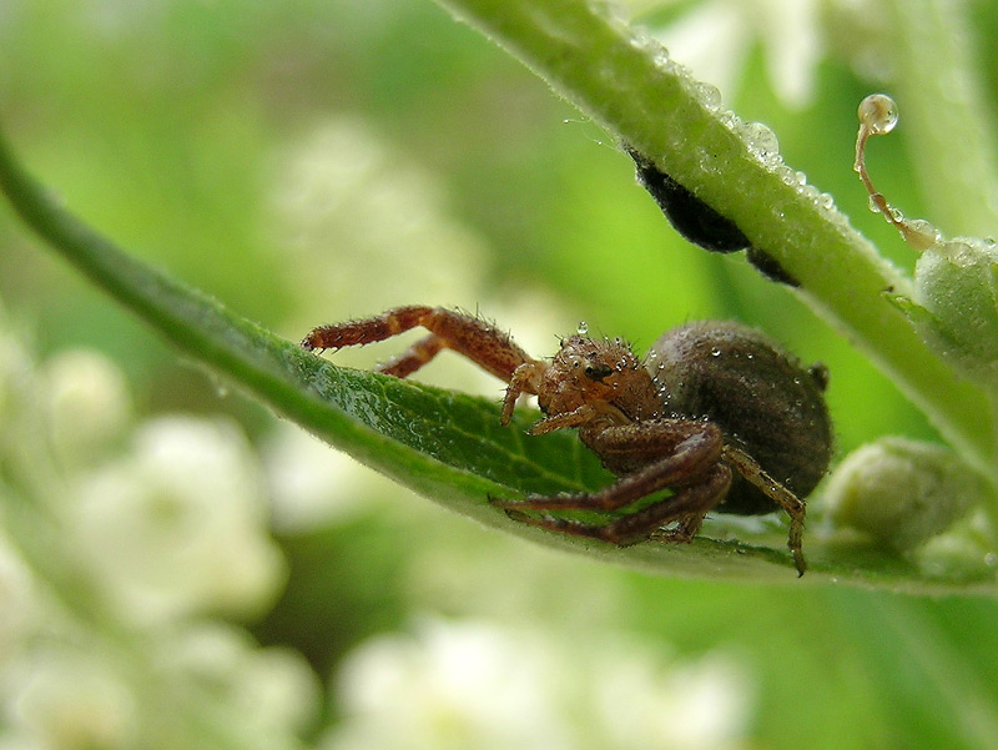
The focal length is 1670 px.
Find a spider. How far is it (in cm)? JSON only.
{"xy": [646, 417], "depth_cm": 3.5}
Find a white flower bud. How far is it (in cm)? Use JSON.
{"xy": [902, 491], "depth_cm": 2.9}
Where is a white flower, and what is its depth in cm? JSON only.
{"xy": [181, 524], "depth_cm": 4.2}
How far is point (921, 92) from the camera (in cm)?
3.5
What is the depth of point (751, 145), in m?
0.026
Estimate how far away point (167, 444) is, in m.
0.043
